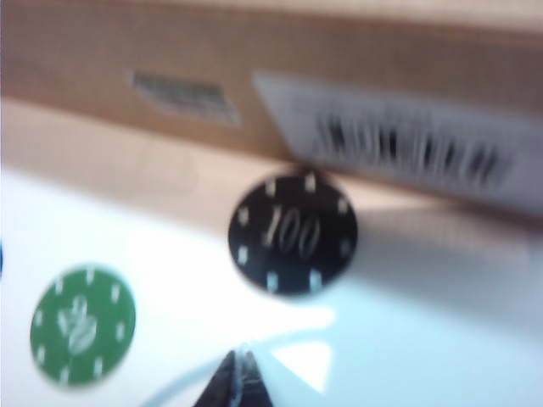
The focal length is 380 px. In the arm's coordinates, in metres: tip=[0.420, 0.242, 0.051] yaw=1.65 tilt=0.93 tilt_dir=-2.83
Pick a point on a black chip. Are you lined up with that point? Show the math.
Black chip: pixel (293, 233)
Where the gripper would land if it went straight down: (257, 351)
Gap right in the image ~ 0.011 m
Gap up in the image ~ 0.032 m
Image right, in the arm's axes = (cos(yaw), sin(yaw)) = (cos(1.65), sin(1.65)) = (-0.079, 0.997)
Image up, in the arm's axes = (-sin(yaw), cos(yaw)) = (-0.997, -0.079)
Move = gap right * image right + gap up * image up = 0.011 * (-0.079, 0.997) + 0.032 * (-0.997, -0.079) = (-0.033, 0.008) m
Goal = tip + move = (0.420, 0.242) + (-0.033, 0.008) = (0.387, 0.250) m
Distance to move = sqrt((-0.033)**2 + 0.008**2) = 0.034 m
Lined up (within 0.02 m)? 0.034 >= 0.02, so no
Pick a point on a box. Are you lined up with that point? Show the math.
Box: pixel (416, 93)
Where the gripper would land if it went straight down: (257, 351)
Gap right in the image ~ 0.043 m
Gap up in the image ~ 0.041 m
Image right, in the arm's axes = (cos(yaw), sin(yaw)) = (cos(1.65), sin(1.65)) = (-0.079, 0.997)
Image up, in the arm's axes = (-sin(yaw), cos(yaw)) = (-0.997, -0.079)
Move = gap right * image right + gap up * image up = 0.043 * (-0.079, 0.997) + 0.041 * (-0.997, -0.079) = (-0.044, 0.040) m
Goal = tip + move = (0.420, 0.242) + (-0.044, 0.040) = (0.376, 0.282) m
Distance to move = sqrt((-0.044)**2 + 0.040**2) = 0.059 m
Lined up (within 0.02 m)? 0.059 >= 0.02, so no
